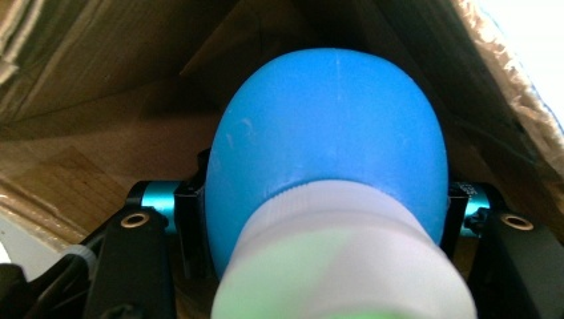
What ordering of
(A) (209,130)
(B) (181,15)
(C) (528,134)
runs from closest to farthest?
(C) (528,134) → (B) (181,15) → (A) (209,130)

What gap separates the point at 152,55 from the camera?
128mm

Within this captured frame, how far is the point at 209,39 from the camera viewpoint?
7.93 inches

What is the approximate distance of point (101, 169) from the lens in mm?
89

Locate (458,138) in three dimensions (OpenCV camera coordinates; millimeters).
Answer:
(62, -7, 101)

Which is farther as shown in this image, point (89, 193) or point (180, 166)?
point (180, 166)

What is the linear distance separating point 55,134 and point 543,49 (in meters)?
0.288

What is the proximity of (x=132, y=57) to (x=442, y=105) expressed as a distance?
0.108m

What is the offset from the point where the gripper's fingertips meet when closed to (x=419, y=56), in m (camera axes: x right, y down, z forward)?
(0.030, -0.037, -0.032)

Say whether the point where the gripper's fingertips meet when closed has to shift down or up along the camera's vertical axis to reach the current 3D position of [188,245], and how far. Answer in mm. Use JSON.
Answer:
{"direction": "down", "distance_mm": 17}

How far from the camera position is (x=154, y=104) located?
0.145 m

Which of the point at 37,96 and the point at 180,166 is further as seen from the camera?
the point at 180,166

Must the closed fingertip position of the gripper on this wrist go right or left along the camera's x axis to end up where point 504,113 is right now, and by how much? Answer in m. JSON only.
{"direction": "right", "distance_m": 0.037}

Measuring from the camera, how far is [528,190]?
75mm

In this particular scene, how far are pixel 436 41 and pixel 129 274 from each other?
0.271 feet

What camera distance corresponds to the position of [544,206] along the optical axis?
64 mm

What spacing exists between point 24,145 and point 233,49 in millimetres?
153

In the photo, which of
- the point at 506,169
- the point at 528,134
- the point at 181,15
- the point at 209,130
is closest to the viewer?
the point at 528,134

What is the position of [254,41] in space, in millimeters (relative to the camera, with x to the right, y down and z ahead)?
(-19, -83, 202)

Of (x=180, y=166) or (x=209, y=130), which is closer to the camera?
(x=180, y=166)

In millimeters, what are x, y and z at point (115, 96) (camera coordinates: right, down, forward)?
(-71, -27, 122)

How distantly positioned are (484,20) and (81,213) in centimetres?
9.7

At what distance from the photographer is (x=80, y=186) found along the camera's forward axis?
7.9cm

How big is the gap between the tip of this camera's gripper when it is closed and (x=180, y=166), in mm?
56

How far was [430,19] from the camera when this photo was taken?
0.061 m

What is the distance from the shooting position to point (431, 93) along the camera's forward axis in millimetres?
81
